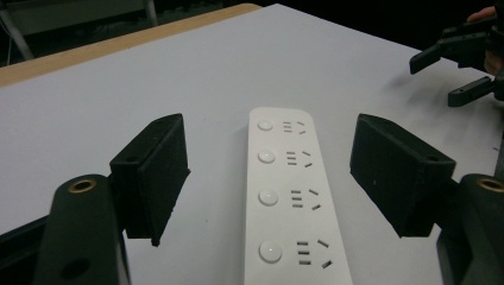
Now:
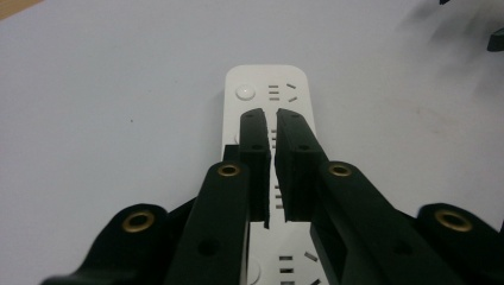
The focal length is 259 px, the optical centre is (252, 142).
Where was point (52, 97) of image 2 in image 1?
[102, 124]
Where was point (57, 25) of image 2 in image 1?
[109, 73]
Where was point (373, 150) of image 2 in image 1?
hidden
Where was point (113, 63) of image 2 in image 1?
[153, 102]
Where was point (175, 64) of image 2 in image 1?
[204, 106]
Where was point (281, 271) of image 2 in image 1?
[299, 253]
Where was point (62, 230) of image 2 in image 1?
hidden
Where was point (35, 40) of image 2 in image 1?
[90, 83]
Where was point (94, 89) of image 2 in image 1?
[137, 120]
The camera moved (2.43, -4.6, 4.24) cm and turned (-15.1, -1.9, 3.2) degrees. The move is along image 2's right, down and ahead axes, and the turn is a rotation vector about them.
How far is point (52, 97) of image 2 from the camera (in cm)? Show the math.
Same point in image 1: (102, 124)
Lens distortion: small
With the camera's turn undone = (102, 124) rotated by (15.1, 1.9, -3.2) degrees = (103, 62)
Disparity in x = 103 - 52 = 51 px
Pixels from centre = 103 - 252 = -149 px
Depth = (focal length * move right - pixels from centre * move ahead) / disparity = (259 * 2.43 - (-149) * 4.24) / 51 = (629.37 - (-631.76)) / 51 = 1261.13 / 51 = 24.7 cm
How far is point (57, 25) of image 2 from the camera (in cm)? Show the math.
Same point in image 1: (109, 73)
Lens distortion: small
With the camera's turn undone = (109, 73) rotated by (15.1, 1.9, -3.2) degrees = (99, 4)
Disparity in x = 99 - 57 = 42 px
Pixels from centre = 99 - 252 = -153 px
Depth = (focal length * move right - pixels from centre * move ahead) / disparity = (259 * 2.43 - (-153) * 4.24) / 42 = (629.37 - (-648.72)) / 42 = 1278.09 / 42 = 30.4 cm
